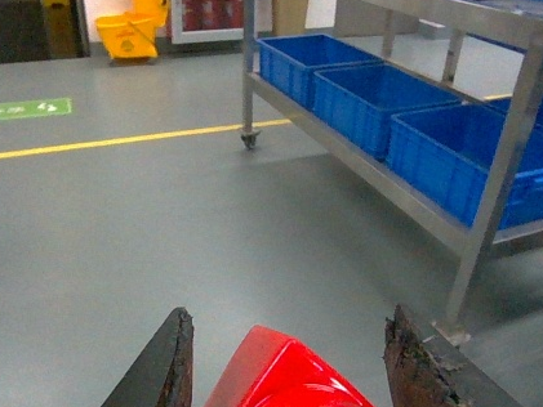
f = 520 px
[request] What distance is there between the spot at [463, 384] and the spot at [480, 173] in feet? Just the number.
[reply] 4
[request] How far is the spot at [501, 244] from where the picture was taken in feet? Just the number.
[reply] 4
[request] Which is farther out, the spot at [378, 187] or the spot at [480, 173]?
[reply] spot at [378, 187]
